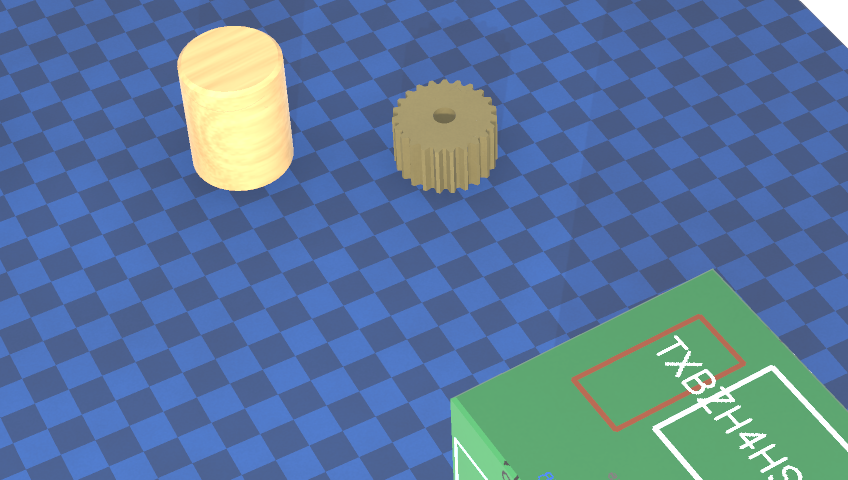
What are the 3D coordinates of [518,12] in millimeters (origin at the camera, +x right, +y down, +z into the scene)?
(35, -85, 775)

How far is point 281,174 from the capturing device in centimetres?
71.9

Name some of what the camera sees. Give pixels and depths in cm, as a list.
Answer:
- cylinder [236,107]: 68.6 cm

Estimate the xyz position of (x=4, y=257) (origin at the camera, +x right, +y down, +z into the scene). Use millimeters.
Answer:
(-142, 6, 700)

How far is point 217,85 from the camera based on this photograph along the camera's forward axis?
0.685m

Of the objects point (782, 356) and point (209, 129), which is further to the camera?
point (209, 129)

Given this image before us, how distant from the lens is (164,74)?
0.759 meters

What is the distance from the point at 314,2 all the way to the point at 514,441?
0.427m

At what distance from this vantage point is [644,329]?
397 millimetres

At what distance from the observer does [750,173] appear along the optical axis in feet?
2.345

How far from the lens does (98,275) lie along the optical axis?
0.693 m

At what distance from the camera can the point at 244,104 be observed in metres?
0.686

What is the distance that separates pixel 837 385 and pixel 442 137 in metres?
0.157

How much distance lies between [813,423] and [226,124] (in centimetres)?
34.8

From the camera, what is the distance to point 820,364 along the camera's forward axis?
2.156 feet

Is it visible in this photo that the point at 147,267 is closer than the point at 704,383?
No

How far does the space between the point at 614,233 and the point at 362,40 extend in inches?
5.21

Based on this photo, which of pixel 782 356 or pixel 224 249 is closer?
pixel 782 356
